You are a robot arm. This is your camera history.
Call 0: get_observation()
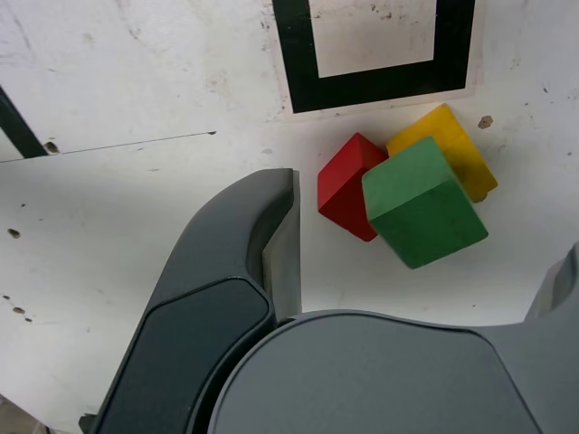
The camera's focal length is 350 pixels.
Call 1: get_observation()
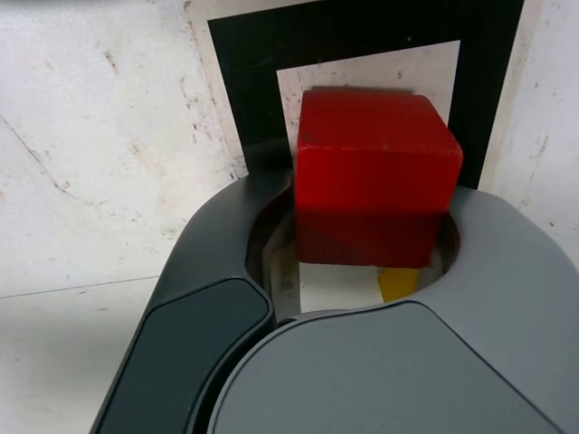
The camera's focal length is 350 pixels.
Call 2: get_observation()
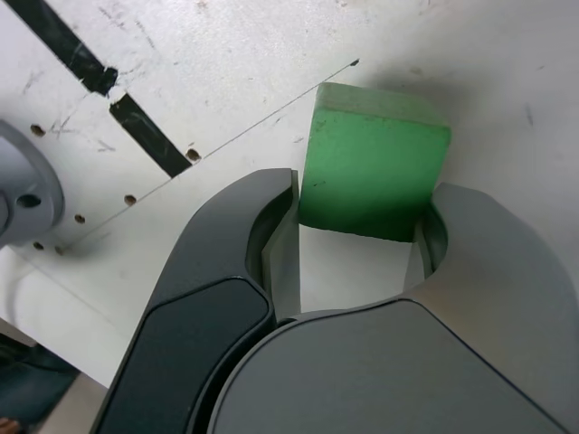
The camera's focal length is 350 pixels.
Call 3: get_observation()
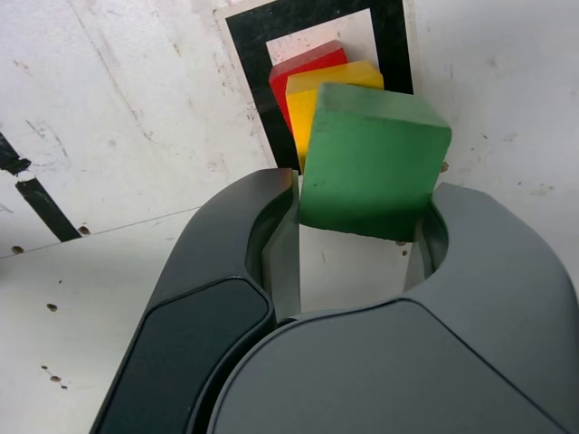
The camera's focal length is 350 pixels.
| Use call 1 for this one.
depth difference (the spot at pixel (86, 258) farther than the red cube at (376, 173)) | 81 mm |
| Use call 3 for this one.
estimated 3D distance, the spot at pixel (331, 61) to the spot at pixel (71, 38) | 154 mm |
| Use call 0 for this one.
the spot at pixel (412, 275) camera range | 284 mm |
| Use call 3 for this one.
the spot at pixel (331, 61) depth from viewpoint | 176 mm |
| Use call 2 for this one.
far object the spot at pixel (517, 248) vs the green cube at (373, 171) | The green cube at (373, 171) |
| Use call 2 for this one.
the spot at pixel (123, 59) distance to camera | 194 mm |
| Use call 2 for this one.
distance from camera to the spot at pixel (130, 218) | 261 mm |
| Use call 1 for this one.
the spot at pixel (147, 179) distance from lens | 142 mm |
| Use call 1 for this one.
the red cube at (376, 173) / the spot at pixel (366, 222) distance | 15 mm |
